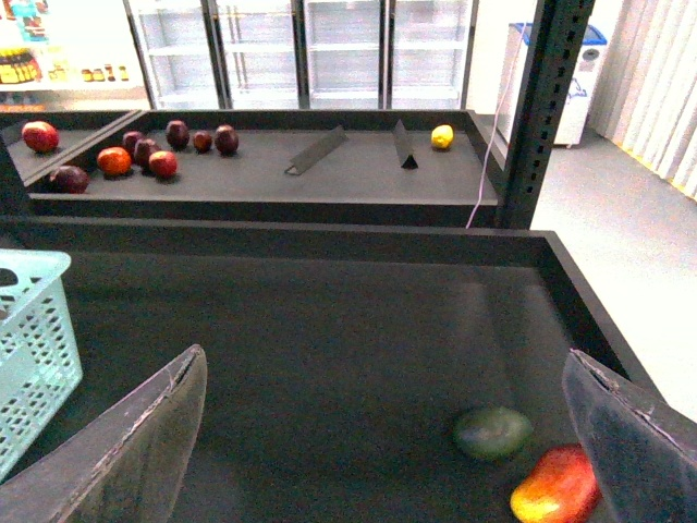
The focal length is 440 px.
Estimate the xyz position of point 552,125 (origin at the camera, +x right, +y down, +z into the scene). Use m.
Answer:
(0.351, -0.242, 0.740)

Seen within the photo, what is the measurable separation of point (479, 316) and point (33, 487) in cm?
73.9

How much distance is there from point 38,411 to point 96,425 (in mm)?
591

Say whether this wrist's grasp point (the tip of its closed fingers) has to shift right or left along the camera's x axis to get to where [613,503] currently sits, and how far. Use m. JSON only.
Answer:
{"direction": "right", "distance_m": 0.044}

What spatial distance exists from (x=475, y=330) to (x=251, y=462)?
0.404m

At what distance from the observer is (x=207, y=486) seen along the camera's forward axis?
0.493m

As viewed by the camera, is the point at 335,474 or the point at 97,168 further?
the point at 97,168

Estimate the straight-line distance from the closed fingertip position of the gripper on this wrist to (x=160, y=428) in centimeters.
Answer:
4.8

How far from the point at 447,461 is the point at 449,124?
1317 mm

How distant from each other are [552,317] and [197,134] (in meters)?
1.224

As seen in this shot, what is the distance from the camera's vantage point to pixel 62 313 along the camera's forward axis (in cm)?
52.1

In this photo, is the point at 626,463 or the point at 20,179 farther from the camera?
the point at 20,179

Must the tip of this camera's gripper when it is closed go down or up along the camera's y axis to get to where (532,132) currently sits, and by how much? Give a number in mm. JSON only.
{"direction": "up", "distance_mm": 259}

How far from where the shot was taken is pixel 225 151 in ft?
4.624

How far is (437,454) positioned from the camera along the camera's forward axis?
0.523 m

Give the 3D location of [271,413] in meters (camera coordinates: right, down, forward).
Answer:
(-0.102, 0.196, 0.577)

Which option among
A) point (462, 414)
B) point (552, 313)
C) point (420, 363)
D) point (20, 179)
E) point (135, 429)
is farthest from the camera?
point (20, 179)

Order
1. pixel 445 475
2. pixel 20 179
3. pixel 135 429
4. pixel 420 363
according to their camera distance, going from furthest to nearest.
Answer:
pixel 20 179
pixel 420 363
pixel 445 475
pixel 135 429

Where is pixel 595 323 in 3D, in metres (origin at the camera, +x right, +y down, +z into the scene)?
(0.369, 0.084, 0.644)

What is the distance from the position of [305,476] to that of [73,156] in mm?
1178

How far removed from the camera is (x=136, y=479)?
0.236 ft

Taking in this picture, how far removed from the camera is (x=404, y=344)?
0.687 metres

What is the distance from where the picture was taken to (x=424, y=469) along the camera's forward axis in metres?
0.509

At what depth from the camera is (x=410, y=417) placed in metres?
0.570

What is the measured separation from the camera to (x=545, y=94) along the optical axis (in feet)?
2.331

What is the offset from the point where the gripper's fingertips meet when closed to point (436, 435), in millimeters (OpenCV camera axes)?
(103, 191, 446)
